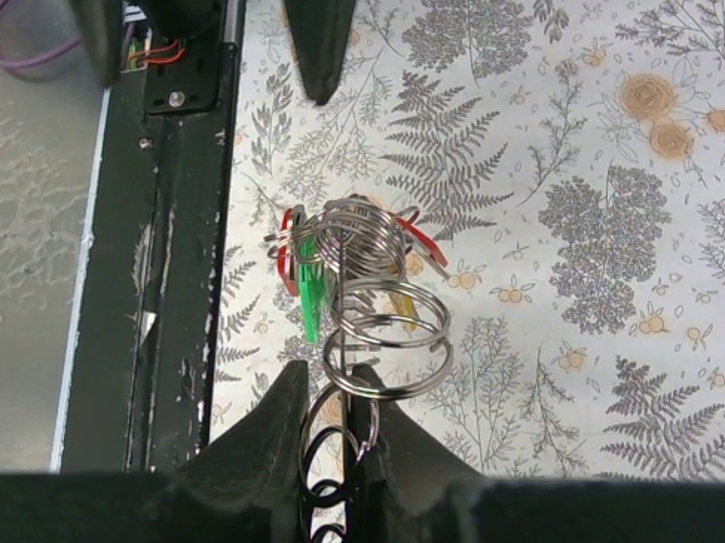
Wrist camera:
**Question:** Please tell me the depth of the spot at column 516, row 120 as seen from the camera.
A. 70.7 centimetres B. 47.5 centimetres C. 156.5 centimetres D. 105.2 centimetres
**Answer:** B.

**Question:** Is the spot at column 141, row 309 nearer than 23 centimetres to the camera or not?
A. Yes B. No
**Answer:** B.

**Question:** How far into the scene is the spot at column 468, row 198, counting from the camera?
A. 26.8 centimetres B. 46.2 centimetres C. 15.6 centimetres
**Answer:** B.

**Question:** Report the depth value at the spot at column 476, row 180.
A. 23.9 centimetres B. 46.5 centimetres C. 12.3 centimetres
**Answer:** B.

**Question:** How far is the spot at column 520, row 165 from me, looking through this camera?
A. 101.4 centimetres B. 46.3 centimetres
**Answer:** B.

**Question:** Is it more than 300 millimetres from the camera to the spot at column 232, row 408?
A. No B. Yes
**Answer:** B.

